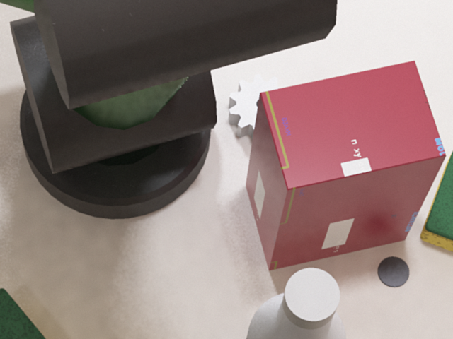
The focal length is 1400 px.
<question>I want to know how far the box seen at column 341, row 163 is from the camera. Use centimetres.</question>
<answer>Roughly 86.7 cm</answer>
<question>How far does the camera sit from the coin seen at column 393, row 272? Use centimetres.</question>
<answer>Roughly 101.0 cm</answer>
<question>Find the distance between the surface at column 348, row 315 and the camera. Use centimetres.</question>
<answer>Roughly 99.8 cm</answer>
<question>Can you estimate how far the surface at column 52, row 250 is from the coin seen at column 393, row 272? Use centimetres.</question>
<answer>Roughly 24.5 cm</answer>
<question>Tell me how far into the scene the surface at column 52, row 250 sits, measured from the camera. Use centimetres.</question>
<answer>Roughly 100.7 cm</answer>
